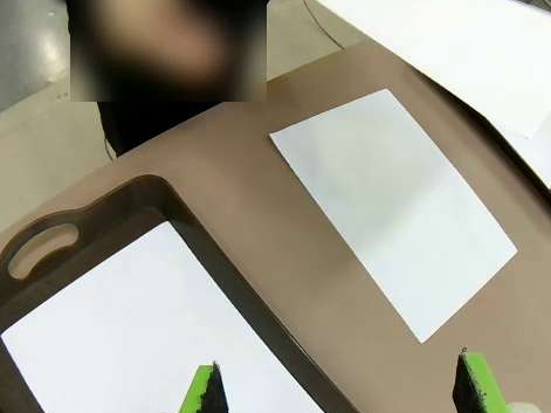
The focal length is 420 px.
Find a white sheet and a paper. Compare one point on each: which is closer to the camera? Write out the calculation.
White sheet: pixel (548, 151), depth ≈ 63.5 cm
Paper: pixel (410, 218), depth ≈ 50.1 cm
Comparison: 50.1 < 63.5
Closer: paper
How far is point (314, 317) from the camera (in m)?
0.419
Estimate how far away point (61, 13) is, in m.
1.599
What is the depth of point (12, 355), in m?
0.312
